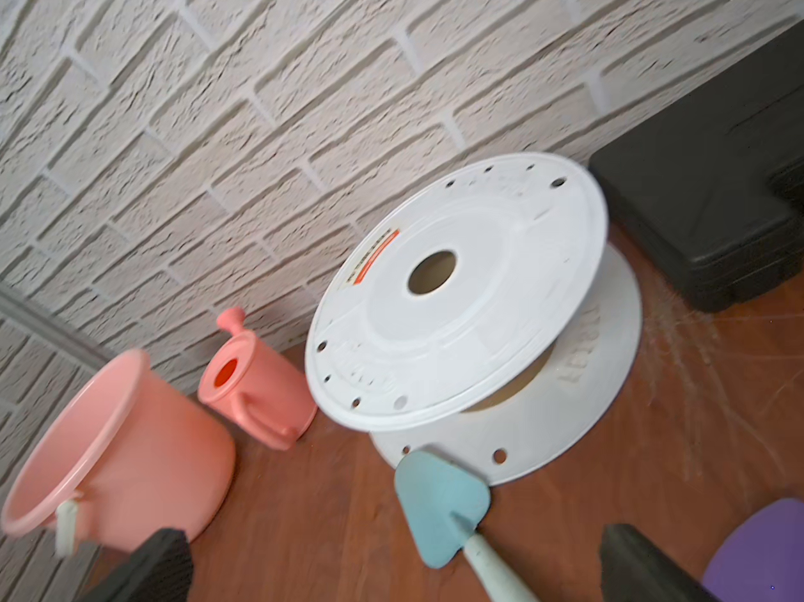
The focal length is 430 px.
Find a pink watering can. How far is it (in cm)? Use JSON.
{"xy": [252, 386], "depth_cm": 49.7}
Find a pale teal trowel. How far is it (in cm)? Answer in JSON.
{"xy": [444, 496], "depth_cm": 36.2}
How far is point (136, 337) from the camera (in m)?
0.69
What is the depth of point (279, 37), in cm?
44.7
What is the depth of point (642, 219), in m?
0.34
